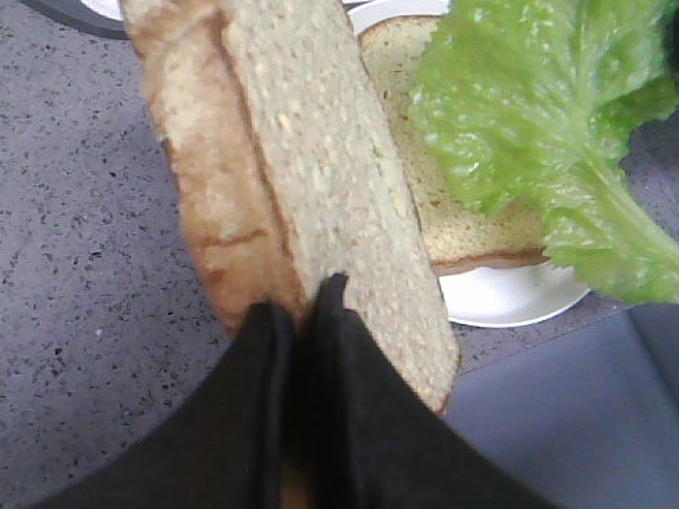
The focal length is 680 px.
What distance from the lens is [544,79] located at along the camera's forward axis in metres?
0.242

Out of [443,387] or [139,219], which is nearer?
[443,387]

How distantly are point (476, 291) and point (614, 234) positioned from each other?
8.5 cm

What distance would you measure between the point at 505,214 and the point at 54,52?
0.224m

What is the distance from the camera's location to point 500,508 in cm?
6.7

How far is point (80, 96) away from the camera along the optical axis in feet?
0.990

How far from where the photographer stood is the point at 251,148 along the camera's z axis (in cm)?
11.6

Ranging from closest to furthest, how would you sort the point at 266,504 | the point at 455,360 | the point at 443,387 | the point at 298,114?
the point at 266,504
the point at 298,114
the point at 443,387
the point at 455,360

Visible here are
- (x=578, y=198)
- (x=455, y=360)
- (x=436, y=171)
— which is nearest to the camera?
(x=455, y=360)

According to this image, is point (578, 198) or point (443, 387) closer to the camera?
point (443, 387)

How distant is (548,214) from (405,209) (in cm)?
8.3

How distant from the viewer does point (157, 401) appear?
0.891ft

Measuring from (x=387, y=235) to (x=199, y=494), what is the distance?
12.4cm

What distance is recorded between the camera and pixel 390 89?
33.3 centimetres

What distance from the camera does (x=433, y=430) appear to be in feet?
0.277

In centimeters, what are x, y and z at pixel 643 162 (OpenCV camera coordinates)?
(17.8, -5.5, 40.7)

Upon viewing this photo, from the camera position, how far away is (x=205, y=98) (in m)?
0.115

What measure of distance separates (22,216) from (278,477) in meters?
0.234

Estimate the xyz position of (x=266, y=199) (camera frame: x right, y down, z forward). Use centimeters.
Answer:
(-1.3, -1.0, 11.8)

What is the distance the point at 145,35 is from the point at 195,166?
25 millimetres

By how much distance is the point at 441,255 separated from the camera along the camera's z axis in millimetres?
312

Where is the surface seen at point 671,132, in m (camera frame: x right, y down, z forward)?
(0.202, -0.075, 0.424)

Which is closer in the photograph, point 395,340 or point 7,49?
point 395,340
